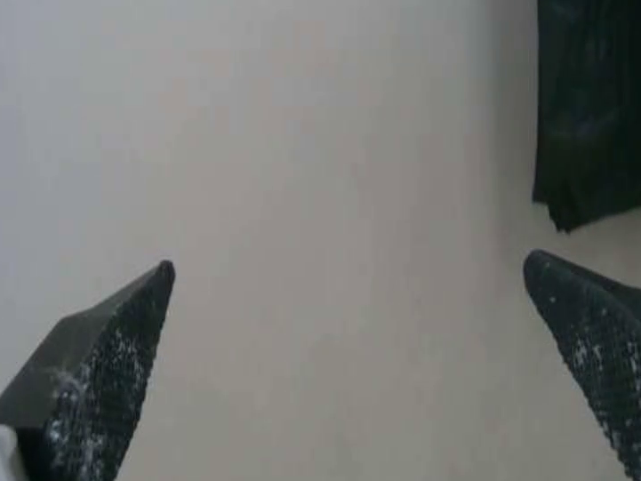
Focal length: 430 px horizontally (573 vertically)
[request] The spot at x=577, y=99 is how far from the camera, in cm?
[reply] 37.7 cm
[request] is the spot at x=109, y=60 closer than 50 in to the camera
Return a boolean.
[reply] true
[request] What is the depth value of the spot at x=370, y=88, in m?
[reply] 0.467 m
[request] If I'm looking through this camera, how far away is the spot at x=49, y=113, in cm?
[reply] 51.6 cm
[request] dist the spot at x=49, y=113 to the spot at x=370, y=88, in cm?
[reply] 38.6 cm
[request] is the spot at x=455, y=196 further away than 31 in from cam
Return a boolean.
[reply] false
